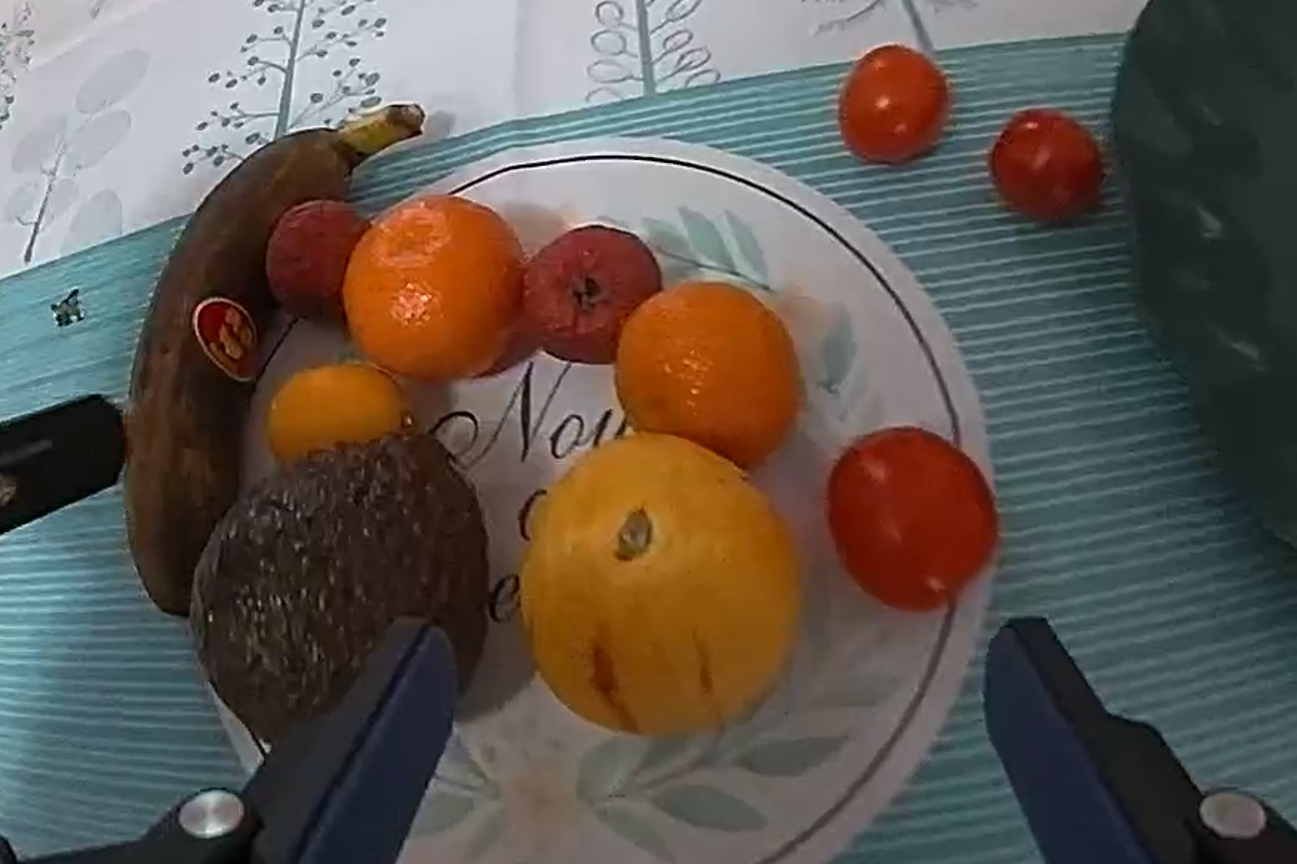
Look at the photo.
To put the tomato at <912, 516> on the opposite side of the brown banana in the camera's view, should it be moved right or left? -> Left.
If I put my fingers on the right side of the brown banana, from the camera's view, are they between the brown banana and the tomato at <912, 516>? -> Yes.
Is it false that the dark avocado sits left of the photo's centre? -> No.
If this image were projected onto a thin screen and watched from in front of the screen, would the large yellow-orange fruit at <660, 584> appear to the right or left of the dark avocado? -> Right.
